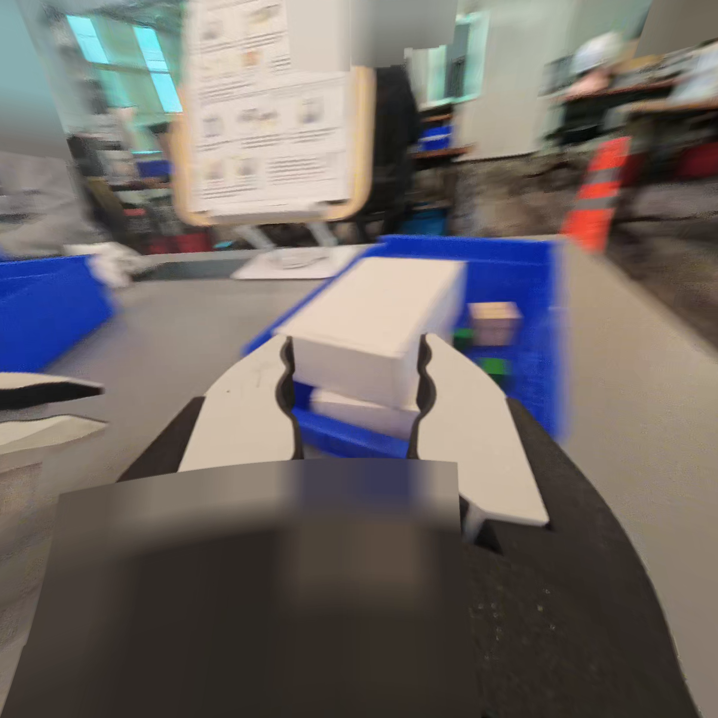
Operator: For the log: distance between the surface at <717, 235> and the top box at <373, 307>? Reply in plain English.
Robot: A straight line from the surface at <717, 235> to the top box at <373, 307> would be 3212 mm long.
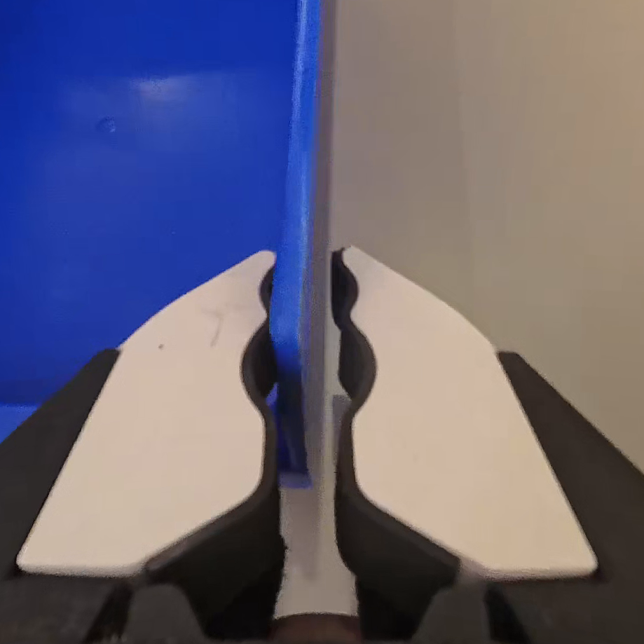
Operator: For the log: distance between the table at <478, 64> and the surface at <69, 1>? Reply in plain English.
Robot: A straight line from the table at <478, 64> to the surface at <69, 1> would be 208 mm long.
